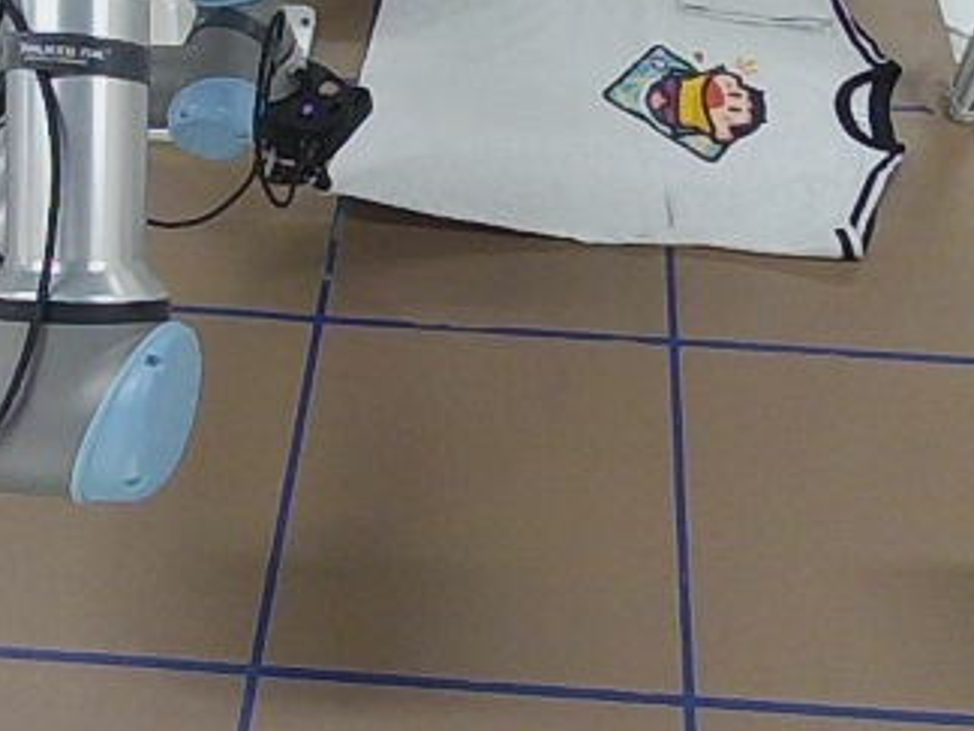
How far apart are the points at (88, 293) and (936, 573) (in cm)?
83.7
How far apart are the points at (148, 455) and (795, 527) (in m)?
0.681
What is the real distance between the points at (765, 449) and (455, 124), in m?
0.574
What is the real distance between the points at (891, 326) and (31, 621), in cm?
95.8
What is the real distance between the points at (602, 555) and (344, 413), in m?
0.311
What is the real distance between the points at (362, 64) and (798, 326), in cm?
67.7
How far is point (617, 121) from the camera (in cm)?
143.5
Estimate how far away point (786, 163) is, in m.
1.394
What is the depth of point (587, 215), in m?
1.344
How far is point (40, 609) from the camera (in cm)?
105.7
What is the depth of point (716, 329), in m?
1.251
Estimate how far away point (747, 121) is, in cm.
144.5
